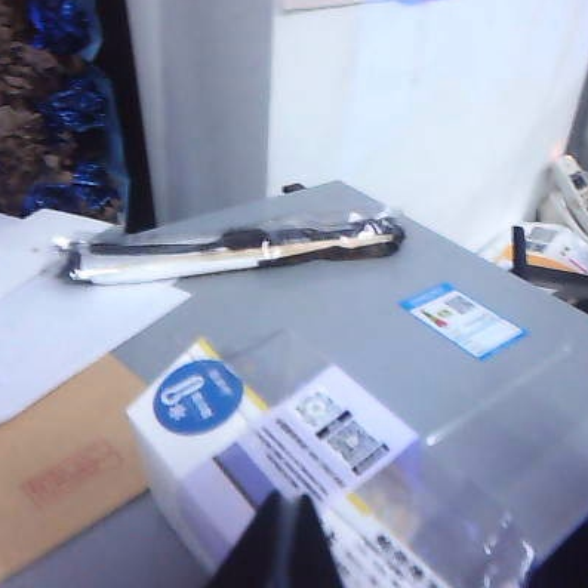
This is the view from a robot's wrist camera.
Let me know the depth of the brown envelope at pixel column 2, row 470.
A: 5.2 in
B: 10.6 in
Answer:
B
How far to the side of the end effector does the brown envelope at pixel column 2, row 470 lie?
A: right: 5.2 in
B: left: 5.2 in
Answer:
B
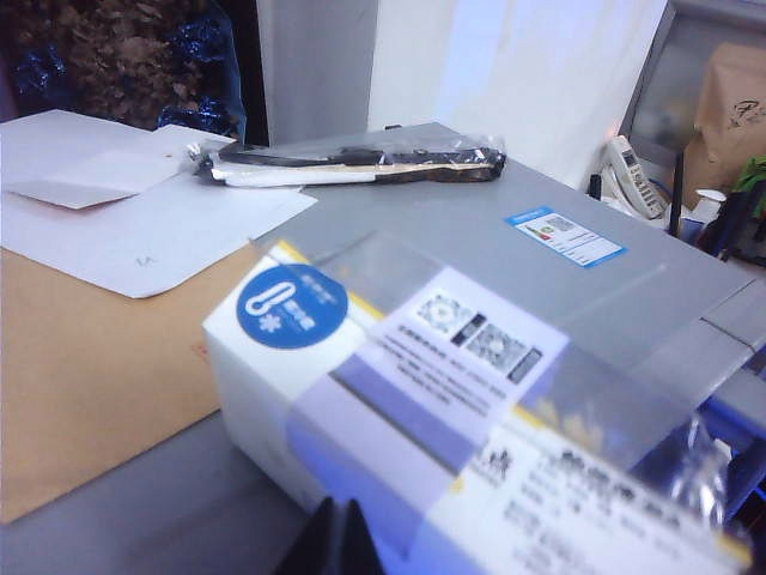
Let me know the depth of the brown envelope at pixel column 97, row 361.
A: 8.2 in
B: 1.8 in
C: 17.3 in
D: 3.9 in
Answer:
A
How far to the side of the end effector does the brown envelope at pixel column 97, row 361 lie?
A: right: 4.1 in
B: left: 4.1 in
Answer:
B
